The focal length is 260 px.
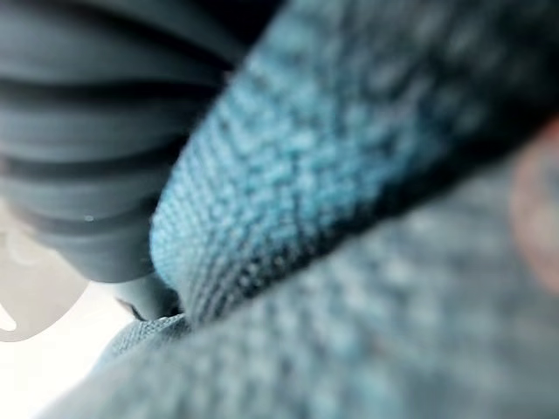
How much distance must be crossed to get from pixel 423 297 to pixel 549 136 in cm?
2.9

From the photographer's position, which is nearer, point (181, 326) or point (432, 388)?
point (432, 388)

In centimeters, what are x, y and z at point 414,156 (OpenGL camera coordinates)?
(3.0, 1.4, -5.6)

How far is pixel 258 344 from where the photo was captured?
3.7 centimetres

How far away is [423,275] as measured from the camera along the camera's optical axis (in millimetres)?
36

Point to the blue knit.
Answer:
(348, 175)

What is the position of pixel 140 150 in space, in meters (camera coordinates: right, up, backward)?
(-0.031, 0.016, -0.062)

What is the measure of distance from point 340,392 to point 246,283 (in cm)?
1.9

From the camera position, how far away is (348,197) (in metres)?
0.035

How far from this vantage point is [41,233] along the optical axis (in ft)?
0.255

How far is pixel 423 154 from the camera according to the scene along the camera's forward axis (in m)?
0.056

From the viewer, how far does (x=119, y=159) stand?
63mm

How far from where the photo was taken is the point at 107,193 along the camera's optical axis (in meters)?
0.070

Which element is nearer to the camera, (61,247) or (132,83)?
(132,83)

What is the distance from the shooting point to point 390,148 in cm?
5.6

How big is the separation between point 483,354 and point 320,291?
27mm

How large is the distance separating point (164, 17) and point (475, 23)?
0.136 ft
